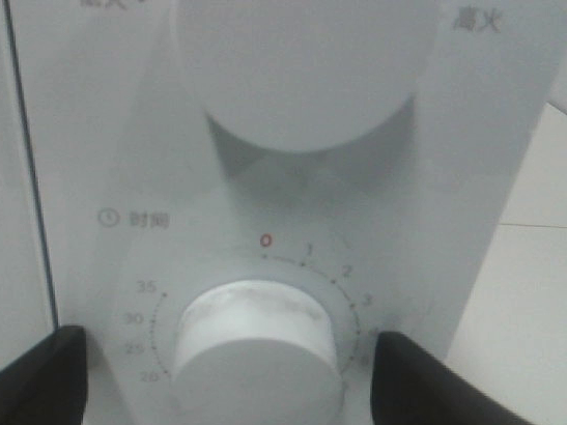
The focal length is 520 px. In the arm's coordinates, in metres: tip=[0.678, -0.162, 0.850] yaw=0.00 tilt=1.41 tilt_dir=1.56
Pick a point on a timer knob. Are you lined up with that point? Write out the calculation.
Timer knob: at (256, 358)
Where the gripper would land if lowered vertically: (236, 364)
Error right in the image ≈ 0.003 m
Error up in the image ≈ -0.013 m
Image right, in the arm's axes = (cos(yaw), sin(yaw)) = (cos(0.00), sin(0.00)) = (1.000, 0.000)
Image up, in the arm's axes = (-sin(yaw), cos(yaw)) = (0.000, 1.000)
Move = error right × image right + error up × image up = 0.003 × (1.000, 0.000) + (-0.013) × (0.000, 1.000) = (0.003, -0.013) m
Goal = tip + move = (0.678, -0.162) + (0.003, -0.013) = (0.681, -0.175) m
Distance to move = √(0.003² + (-0.013)²) = 0.013 m
Lined up (within 0.02 m)? 0.013 < 0.02, so yes
